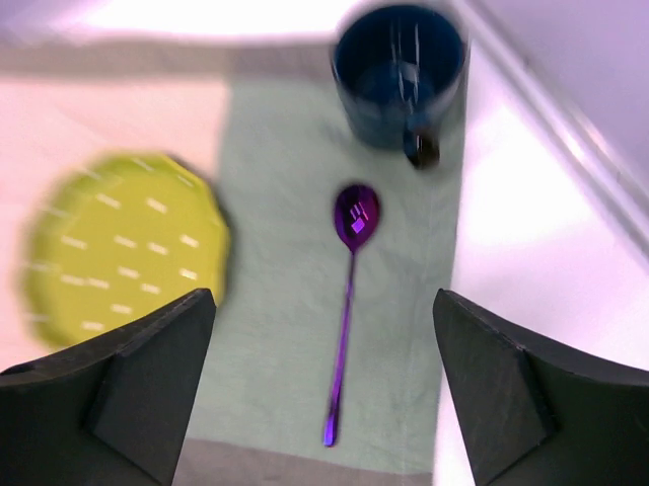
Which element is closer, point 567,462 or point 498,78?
point 567,462

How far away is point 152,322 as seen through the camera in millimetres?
107

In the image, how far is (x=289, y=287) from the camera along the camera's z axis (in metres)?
0.341

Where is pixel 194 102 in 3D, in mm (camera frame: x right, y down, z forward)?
(-125, -137, 391)

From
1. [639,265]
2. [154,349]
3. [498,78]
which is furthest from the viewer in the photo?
[498,78]

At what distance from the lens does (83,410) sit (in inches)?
2.81

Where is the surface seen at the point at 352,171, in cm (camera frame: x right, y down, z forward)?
(2.8, -6.2, 35.4)

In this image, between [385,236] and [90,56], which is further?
[90,56]

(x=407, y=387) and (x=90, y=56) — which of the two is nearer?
(x=407, y=387)

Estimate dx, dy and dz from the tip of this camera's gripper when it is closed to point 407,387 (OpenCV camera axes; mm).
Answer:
(67, 93, 162)

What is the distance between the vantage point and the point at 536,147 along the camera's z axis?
13.27 inches

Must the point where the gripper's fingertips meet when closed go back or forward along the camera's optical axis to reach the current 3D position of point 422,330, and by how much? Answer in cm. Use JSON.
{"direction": "forward", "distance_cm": 16.8}

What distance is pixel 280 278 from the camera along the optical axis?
0.344 meters

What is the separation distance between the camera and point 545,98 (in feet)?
1.152

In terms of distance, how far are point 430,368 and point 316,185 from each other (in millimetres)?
179

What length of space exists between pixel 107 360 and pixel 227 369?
27.1 centimetres

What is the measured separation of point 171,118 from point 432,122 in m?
0.251

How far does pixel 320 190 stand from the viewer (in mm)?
355

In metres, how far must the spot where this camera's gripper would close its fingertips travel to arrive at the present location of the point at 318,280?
0.190

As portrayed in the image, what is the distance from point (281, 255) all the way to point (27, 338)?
0.258 m

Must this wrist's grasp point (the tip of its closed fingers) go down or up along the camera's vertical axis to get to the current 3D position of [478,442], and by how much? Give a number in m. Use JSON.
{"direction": "down", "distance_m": 0.032}

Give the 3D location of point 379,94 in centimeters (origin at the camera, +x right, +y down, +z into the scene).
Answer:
(5.3, -13.2, 35.8)

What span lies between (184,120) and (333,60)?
0.573 ft

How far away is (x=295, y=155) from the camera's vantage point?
0.365 meters

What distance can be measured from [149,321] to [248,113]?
30.8cm

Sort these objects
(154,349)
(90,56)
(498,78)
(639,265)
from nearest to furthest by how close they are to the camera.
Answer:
(154,349) < (639,265) < (498,78) < (90,56)

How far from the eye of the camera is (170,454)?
110 mm
